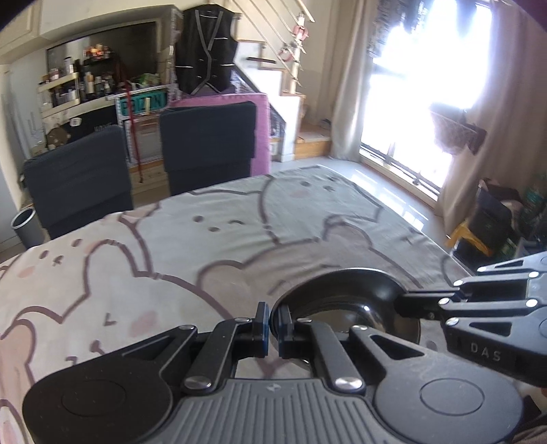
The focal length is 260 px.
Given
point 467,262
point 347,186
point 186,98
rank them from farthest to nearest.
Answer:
point 186,98, point 467,262, point 347,186

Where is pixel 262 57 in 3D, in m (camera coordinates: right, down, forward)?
(-0.083, -1.553, 1.638)

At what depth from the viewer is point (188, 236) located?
0.441 metres

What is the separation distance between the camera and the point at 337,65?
2277 mm

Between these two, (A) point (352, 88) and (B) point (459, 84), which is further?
(A) point (352, 88)

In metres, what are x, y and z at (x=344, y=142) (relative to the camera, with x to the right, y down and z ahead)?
(0.787, -1.187, 2.566)

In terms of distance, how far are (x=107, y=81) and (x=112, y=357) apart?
2046 millimetres

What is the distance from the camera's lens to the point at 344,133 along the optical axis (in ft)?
8.262

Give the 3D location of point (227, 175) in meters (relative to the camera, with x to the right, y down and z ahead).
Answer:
(-0.195, -0.321, 1.052)

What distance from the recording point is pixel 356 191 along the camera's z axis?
612 millimetres

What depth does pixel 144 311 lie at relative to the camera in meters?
0.320

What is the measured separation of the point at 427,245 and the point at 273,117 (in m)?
2.053

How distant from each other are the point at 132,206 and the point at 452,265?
40.49 inches

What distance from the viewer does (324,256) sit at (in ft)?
1.415

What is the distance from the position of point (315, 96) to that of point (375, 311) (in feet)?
10.237

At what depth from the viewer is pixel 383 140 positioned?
2.517 m

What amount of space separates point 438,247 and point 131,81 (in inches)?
81.81

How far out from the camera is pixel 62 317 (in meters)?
0.285

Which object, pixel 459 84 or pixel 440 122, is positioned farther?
pixel 459 84

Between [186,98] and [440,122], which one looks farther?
[186,98]

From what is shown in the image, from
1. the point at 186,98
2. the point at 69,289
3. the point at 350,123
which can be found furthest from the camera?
the point at 350,123

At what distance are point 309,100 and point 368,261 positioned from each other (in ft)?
9.421

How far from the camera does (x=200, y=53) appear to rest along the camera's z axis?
1.332 m
